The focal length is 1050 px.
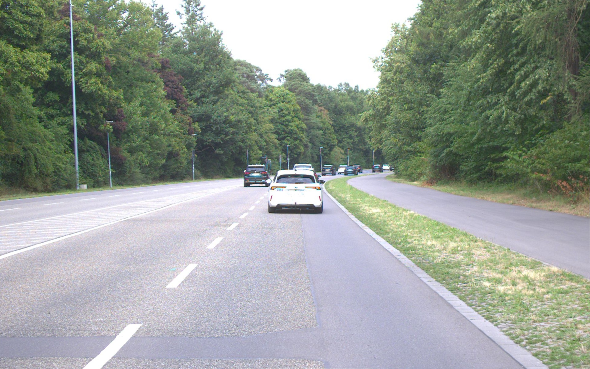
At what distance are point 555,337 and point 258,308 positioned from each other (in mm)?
3379

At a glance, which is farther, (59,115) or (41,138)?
(59,115)

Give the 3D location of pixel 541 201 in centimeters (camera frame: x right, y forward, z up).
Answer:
(858, 3626, -72)

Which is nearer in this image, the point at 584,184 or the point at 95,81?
the point at 584,184

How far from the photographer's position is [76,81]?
79566 millimetres

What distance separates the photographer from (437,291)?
13104 mm

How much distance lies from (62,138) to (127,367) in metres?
69.1

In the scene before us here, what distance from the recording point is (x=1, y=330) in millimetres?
9843

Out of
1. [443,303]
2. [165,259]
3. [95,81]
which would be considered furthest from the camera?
[95,81]

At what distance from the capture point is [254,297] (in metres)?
12.3

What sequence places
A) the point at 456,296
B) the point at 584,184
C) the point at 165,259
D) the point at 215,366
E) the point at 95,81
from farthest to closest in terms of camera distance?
the point at 95,81
the point at 584,184
the point at 165,259
the point at 456,296
the point at 215,366

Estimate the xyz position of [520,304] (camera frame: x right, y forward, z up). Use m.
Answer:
(2.51, 11.64, -1.36)

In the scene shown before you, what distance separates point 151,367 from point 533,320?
14.1 feet

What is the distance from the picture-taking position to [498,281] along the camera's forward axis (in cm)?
1369

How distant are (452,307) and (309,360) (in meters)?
3.59

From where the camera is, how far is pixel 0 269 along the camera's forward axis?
1539 centimetres

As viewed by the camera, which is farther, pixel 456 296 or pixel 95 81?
pixel 95 81

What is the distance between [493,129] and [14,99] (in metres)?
32.8

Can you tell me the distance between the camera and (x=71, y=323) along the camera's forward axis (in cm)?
1025

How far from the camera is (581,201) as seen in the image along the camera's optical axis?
32806 millimetres

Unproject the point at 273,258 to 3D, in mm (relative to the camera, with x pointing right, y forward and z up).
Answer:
(-312, 17188, -1261)

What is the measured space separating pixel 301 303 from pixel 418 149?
216ft

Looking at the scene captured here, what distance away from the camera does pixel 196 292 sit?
12712mm
